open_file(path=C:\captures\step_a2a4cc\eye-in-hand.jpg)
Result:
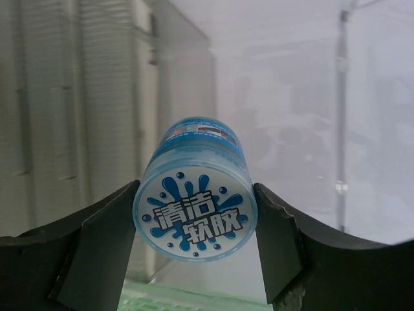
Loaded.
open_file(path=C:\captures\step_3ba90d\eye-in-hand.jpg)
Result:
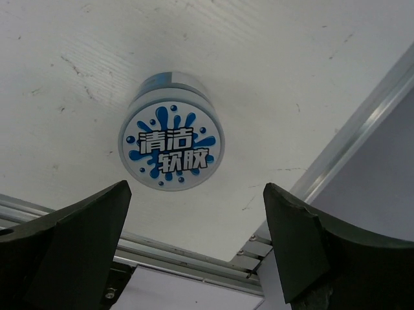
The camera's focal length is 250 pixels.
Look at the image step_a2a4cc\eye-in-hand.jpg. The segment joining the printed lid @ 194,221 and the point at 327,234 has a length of 2.7 inches.
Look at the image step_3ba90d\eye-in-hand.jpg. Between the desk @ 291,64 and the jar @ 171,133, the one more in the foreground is the jar.
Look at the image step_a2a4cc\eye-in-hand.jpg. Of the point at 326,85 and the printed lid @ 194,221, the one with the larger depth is the point at 326,85.
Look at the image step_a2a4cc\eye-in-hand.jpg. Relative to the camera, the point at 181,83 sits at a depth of 14.3 inches.
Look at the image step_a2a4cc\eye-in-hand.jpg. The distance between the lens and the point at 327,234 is 3.0 inches.
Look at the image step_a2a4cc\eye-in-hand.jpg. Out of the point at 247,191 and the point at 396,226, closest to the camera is the point at 247,191.
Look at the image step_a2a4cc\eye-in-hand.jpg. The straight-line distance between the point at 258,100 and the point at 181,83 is 5.0 inches.
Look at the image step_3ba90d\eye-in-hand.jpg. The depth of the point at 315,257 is 3.2 inches.
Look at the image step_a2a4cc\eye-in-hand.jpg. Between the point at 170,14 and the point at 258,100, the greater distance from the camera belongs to the point at 258,100.
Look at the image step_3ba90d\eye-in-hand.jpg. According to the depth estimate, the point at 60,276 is 3.2 inches from the camera.
